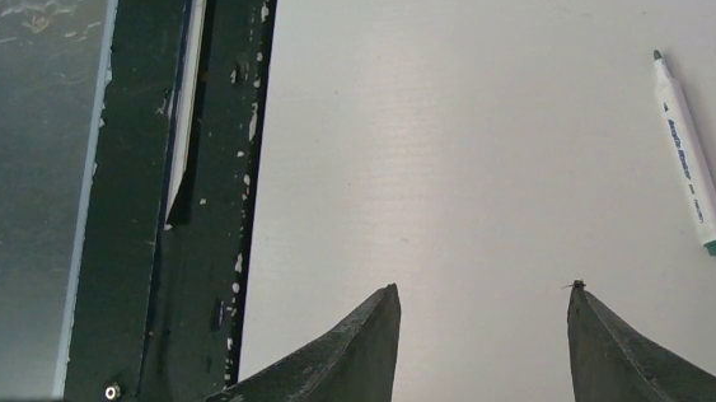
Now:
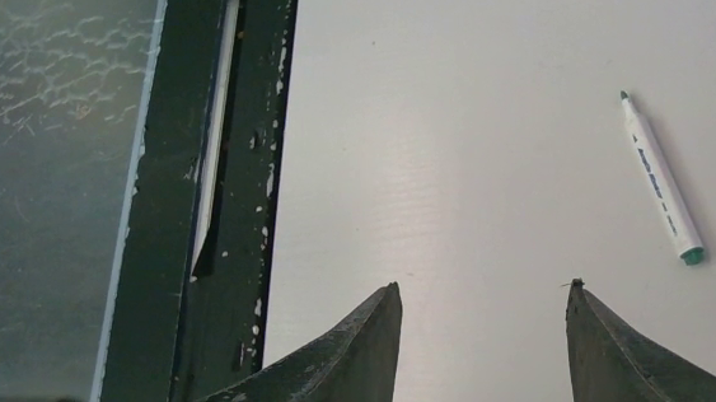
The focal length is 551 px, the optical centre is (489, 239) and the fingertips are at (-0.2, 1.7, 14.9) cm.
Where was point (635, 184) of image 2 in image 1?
[661, 159]
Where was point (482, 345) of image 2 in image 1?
[479, 324]
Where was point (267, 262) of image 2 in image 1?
[249, 214]
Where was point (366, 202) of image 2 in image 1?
[360, 155]
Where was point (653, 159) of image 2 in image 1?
[684, 134]
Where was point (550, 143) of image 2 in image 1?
[567, 103]
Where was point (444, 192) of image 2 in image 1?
[446, 151]
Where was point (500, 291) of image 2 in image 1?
[502, 267]
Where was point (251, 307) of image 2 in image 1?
[231, 262]
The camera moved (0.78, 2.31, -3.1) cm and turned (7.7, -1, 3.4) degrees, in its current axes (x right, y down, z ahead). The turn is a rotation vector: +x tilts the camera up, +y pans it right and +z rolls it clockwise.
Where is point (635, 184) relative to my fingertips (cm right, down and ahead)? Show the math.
In image 1: (661, 159)
Lens distortion: small
Without the rotation = (661, 159) rotated by (-7.7, 1, -3.4) degrees = (667, 223)
Shift in y = 223 - 184 = 39 px
Pixels from centre = 223 - 239 = -16 px
Depth = (focal length * move down - pixels from centre * move ahead) / shift = (551 * 2.31 - (-16) * (-3.1)) / 39 = (1272.81 - 49.6) / 39 = 1223.21 / 39 = 31.4 cm
Right of the camera = (x - centre x) * depth / focal length = (635 - 489) * 31.4 / 551 = 8.3 cm
Down from the camera = (y - centre y) * depth / focal length = (184 - 239) * 31.4 / 551 = -3.1 cm
From the fingertips = (right, down, depth) - fingertips = (8.3, -3.1, 31.4) - (-0.2, 1.7, 14.9) = (8.5, -4.8, 16.5) cm
Would closing now pinch that exact spot? no
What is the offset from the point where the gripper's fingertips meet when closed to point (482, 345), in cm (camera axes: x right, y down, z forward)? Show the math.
In image 1: (479, 324)
Lens distortion: small
Without the rotation = (479, 324) rotated by (-7.7, 1, -3.4) degrees = (496, 402)
Shift in y = 402 - 345 = 57 px
Pixels from centre = 402 - 239 = 163 px
Depth = (focal length * move down - pixels from centre * move ahead) / shift = (551 * 2.31 - 163 * (-3.1)) / 57 = (1272.81 - (-505.3)) / 57 = 1778.11 / 57 = 31.2 cm
Right of the camera = (x - centre x) * depth / focal length = (482 - 489) * 31.2 / 551 = -0.4 cm
Down from the camera = (y - centre y) * depth / focal length = (345 - 239) * 31.2 / 551 = 6.0 cm
From the fingertips = (right, down, depth) - fingertips = (-0.4, 6.0, 31.2) - (-0.2, 1.7, 14.9) = (-0.2, 4.3, 16.3) cm
Would closing now pinch that exact spot? no
